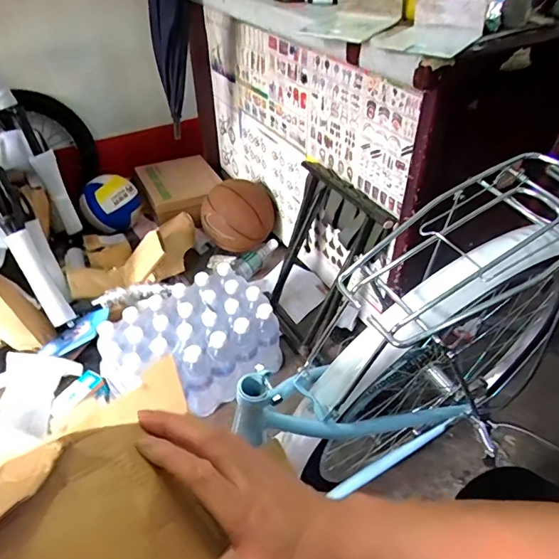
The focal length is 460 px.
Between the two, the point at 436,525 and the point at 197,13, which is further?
the point at 197,13

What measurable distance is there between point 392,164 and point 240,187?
0.586 meters

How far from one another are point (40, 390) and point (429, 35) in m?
1.069

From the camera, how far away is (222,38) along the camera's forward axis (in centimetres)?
139.7

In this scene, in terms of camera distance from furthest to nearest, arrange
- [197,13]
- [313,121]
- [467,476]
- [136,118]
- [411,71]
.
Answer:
[136,118] → [197,13] → [313,121] → [467,476] → [411,71]

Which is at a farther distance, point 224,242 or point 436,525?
point 224,242

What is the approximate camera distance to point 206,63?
1.524 metres

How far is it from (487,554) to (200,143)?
5.345ft

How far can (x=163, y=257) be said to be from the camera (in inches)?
51.64

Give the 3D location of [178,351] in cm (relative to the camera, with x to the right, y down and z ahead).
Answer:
(-21.6, 15.5, 98.4)

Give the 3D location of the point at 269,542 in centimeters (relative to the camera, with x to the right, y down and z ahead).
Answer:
(-0.7, 18.9, 32.8)

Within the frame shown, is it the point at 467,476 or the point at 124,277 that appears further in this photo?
the point at 124,277

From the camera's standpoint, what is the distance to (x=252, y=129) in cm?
145.2

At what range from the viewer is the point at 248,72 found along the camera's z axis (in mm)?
1328

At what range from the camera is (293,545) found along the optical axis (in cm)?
33.3

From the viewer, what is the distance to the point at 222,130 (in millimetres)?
1663

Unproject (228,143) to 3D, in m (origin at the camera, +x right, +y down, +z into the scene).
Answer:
(-0.184, -0.494, 1.660)

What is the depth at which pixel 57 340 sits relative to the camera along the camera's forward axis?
1212 millimetres

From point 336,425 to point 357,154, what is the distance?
26.46 inches

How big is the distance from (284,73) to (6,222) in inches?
30.71

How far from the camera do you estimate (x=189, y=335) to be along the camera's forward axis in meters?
1.005

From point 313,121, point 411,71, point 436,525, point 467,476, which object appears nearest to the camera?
point 436,525

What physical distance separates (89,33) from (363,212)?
46.90 inches
